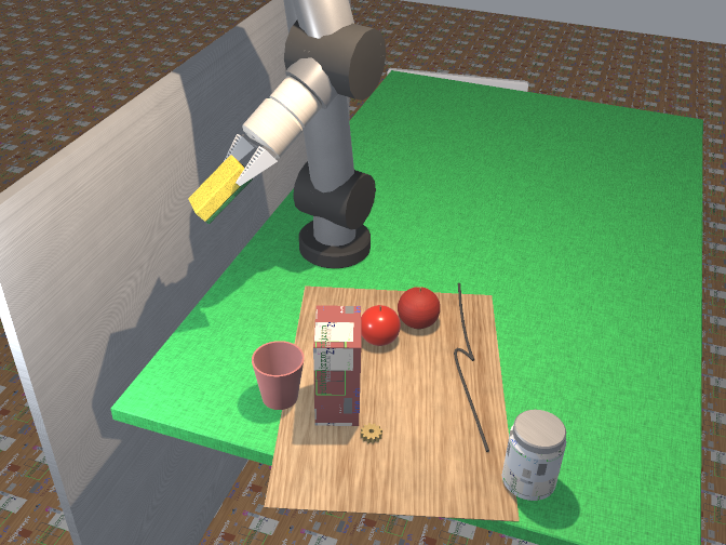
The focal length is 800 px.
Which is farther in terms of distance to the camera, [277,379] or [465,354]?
[465,354]

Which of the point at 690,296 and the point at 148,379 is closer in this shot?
the point at 148,379

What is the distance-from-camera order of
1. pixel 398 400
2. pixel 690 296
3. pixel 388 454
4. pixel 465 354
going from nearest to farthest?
pixel 388 454, pixel 398 400, pixel 465 354, pixel 690 296

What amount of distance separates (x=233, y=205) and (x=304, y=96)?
0.671 meters

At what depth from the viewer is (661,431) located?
122.1 centimetres

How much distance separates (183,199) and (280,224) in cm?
20.4

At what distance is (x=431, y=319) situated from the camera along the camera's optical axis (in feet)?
4.493

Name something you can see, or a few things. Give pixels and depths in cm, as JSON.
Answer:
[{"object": "gear", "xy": [371, 433], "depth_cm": 119.3}, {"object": "sponge", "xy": [218, 190], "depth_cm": 118.5}, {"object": "jar", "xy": [534, 454], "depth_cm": 105.6}, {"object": "cup", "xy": [279, 363], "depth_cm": 126.2}]

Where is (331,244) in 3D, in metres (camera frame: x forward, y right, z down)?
(1.542, -0.061, -0.053)

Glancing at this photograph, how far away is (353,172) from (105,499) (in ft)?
2.591

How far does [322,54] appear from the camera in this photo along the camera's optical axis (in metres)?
1.182

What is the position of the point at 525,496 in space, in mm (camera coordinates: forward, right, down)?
(1102, 225, 310)

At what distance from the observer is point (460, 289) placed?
1.490 meters

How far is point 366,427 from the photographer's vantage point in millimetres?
1201

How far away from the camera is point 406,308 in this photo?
1.366 m

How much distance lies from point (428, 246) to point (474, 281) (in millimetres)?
142

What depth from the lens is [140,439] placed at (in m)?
1.639

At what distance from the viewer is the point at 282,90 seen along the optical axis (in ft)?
3.934
